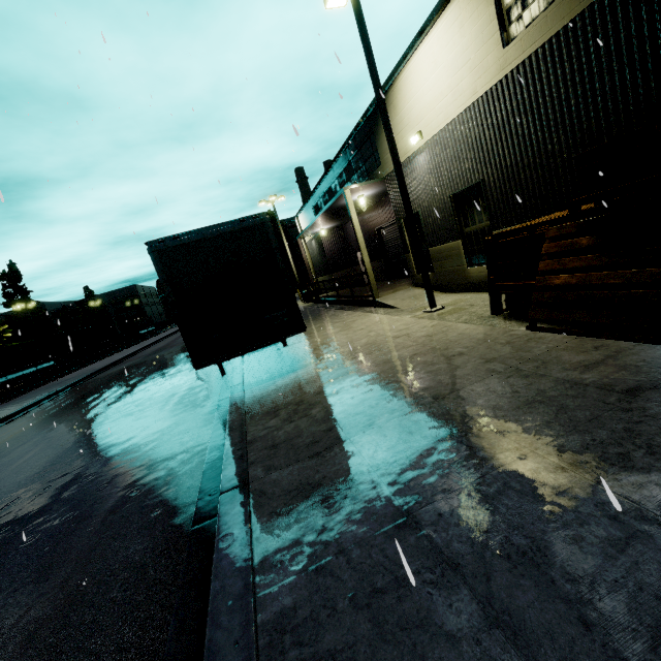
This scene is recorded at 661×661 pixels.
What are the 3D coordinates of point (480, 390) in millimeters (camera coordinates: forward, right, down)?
(4191, 1906, 766)

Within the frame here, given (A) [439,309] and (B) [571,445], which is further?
(A) [439,309]

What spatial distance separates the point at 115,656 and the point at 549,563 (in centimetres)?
318

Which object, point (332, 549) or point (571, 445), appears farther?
point (571, 445)

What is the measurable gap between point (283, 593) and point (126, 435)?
728 cm

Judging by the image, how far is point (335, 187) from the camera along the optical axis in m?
20.7

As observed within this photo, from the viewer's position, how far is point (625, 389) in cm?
331

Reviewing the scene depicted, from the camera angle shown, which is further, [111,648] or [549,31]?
[549,31]

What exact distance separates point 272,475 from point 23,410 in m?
20.5

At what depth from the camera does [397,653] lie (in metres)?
1.75

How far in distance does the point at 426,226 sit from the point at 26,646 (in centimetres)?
1371

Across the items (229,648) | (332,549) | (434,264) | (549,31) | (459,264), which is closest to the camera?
(229,648)

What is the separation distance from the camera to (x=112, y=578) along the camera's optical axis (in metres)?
3.33

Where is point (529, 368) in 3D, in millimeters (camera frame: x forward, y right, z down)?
(4387, 2639, 500)

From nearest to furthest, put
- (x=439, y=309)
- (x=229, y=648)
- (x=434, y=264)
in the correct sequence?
1. (x=229, y=648)
2. (x=439, y=309)
3. (x=434, y=264)

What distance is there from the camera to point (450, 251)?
12.0m

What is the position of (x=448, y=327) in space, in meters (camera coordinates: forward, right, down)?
(7.42, 2.65, -0.06)

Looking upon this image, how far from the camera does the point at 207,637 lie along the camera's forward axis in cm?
212

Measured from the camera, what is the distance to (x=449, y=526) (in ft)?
7.88

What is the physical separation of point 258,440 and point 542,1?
10173 millimetres

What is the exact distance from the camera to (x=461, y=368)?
199 inches

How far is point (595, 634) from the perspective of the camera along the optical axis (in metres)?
1.57

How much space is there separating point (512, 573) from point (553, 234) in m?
5.72
